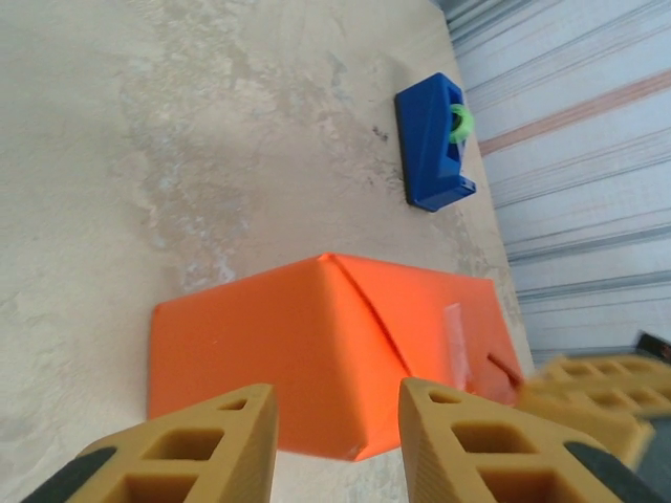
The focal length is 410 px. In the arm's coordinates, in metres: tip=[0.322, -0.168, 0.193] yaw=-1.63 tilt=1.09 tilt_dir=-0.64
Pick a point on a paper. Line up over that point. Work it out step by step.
Paper: at (315, 346)
Spot straight below the gripper: (80, 401)
Offset right in the image ≈ 0.031 m
Offset up in the image ≈ 0.019 m
Image right, in the arm's axes = (cos(yaw), sin(yaw)) = (cos(-1.63), sin(-1.63)) = (-0.059, -0.998)
Image up, in the arm's axes = (-sin(yaw), cos(yaw)) = (0.998, -0.059)
Move = offset right × image right + offset up × image up = 0.031 × (-0.059, -0.998) + 0.019 × (0.998, -0.059) = (0.017, -0.032) m
Target = tip + move = (0.322, -0.168) + (0.017, -0.032) = (0.339, -0.200) m
Length of the move = √(0.017² + (-0.032)²) = 0.036 m
Lined up to begin with (within 0.02 m)? 0.036 ≥ 0.02, so no
